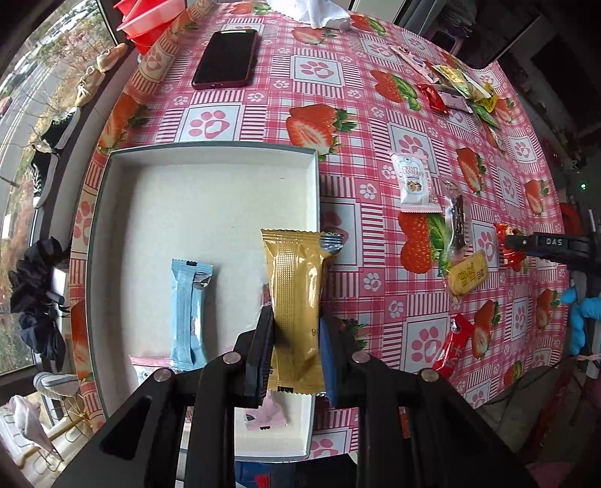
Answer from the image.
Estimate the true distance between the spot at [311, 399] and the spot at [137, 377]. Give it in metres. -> 0.176 metres
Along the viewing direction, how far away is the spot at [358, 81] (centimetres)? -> 25.9 centimetres
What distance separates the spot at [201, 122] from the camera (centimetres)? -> 21.9 centimetres
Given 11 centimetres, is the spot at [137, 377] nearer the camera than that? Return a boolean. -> false
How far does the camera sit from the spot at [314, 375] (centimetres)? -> 10.3 centimetres
